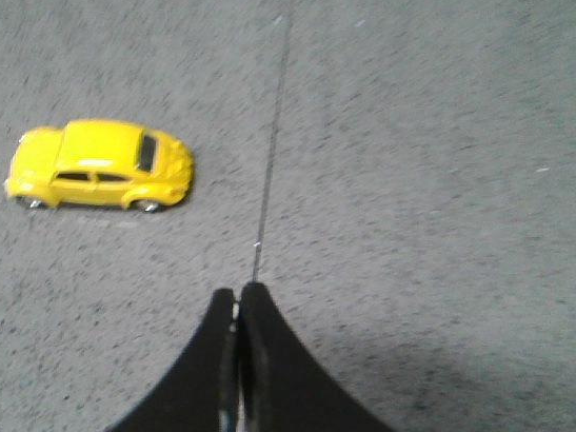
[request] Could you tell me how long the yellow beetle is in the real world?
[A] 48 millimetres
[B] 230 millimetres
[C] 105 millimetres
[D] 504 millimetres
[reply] C
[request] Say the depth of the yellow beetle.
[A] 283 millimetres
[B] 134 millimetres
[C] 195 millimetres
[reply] A
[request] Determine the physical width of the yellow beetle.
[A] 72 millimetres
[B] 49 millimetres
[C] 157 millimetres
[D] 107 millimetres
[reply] B
